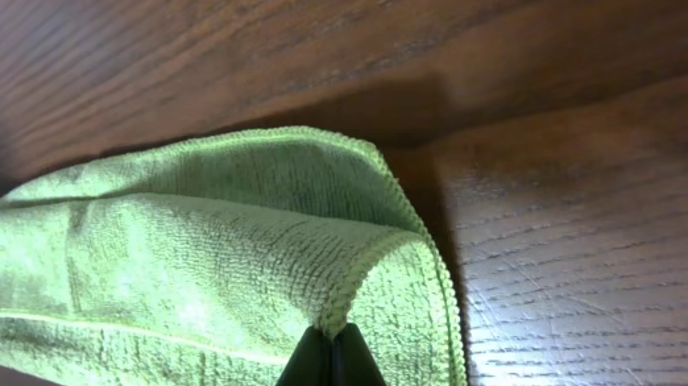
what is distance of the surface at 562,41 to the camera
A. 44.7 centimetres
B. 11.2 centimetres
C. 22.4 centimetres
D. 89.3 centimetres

B

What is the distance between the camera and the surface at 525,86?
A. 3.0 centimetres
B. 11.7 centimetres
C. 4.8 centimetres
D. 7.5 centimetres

B

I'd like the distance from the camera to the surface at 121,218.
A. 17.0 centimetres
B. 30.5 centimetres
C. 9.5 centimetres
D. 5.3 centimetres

A

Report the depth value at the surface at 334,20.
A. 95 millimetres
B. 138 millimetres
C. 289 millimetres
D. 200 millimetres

B

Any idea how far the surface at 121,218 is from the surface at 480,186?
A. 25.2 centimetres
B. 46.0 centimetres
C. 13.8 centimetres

C

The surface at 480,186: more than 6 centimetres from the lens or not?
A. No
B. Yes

B

